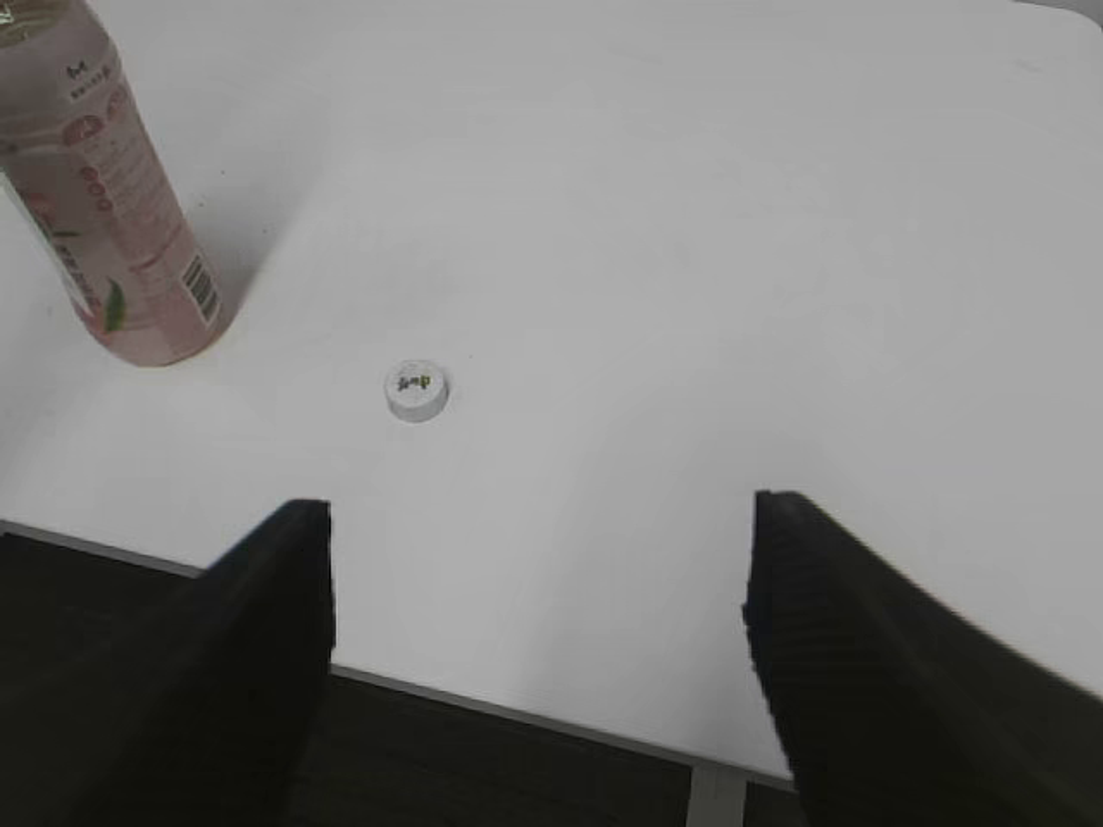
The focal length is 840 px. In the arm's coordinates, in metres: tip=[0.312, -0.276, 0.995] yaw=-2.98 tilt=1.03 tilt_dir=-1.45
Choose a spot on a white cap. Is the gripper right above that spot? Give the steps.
White cap: pixel (416, 383)
Spot straight below the gripper: (495, 811)
Error right in the image ≈ -0.042 m
Error up in the image ≈ 0.183 m
Image right, in the arm's axes = (cos(yaw), sin(yaw)) = (cos(-2.98), sin(-2.98)) = (-0.987, -0.161)
Image up, in the arm's axes = (-sin(yaw), cos(yaw)) = (0.161, -0.987)
Move = error right × image right + error up × image up = -0.042 × (-0.987, -0.161) + 0.183 × (0.161, -0.987) = (0.071, -0.174) m
New position = tip + move = (0.312, -0.276) + (0.071, -0.174) = (0.383, -0.450) m
Distance to move = √(0.071² + (-0.174)²) = 0.188 m
Lined up (within 0.02 m)? 0.188 ≥ 0.02, so no
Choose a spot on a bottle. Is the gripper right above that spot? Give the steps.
Bottle: pixel (81, 171)
Spot straight below the gripper: (495, 811)
Error right in the image ≈ -0.165 m
Error up in the image ≈ 0.206 m
Image right, in the arm's axes = (cos(yaw), sin(yaw)) = (cos(-2.98), sin(-2.98)) = (-0.987, -0.161)
Image up, in the arm's axes = (-sin(yaw), cos(yaw)) = (0.161, -0.987)
Move = error right × image right + error up × image up = -0.165 × (-0.987, -0.161) + 0.206 × (0.161, -0.987) = (0.196, -0.177) m
New position = tip + move = (0.312, -0.276) + (0.196, -0.177) = (0.508, -0.453) m
Distance to move = √(0.196² + (-0.177)²) = 0.264 m
Lined up (within 0.02 m)? 0.264 ≥ 0.02, so no
